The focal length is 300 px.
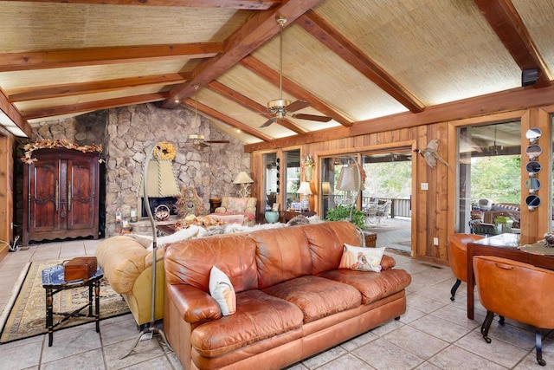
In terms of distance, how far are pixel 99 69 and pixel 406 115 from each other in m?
4.94

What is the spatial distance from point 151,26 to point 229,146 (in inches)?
236

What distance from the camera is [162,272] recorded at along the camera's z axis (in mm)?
2564

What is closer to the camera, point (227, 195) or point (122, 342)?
point (122, 342)

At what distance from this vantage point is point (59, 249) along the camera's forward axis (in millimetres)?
5766

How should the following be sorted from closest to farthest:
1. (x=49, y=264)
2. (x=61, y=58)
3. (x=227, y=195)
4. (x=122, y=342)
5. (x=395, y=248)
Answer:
(x=122, y=342), (x=61, y=58), (x=49, y=264), (x=395, y=248), (x=227, y=195)

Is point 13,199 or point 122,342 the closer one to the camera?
point 122,342

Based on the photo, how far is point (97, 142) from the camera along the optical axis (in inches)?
292

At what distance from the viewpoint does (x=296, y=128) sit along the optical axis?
7285 millimetres

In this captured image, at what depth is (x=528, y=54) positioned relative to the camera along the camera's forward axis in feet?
10.6

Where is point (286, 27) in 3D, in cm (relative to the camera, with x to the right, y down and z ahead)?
(12, -204, 383)

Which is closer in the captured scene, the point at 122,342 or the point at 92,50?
the point at 122,342

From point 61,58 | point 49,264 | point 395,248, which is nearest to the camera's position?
point 61,58

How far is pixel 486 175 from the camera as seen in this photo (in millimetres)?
4492

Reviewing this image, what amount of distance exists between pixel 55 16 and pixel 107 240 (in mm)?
2170

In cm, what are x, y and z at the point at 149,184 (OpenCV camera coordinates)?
(-121, -1, 281)

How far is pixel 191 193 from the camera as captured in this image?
26.2ft

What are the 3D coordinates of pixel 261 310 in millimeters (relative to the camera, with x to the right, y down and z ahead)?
(-104, 861, 2029)

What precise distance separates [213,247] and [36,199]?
225 inches

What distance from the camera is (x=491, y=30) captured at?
125 inches

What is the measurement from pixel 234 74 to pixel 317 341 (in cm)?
485

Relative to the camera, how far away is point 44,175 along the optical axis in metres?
6.15

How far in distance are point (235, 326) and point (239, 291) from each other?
2.00 feet
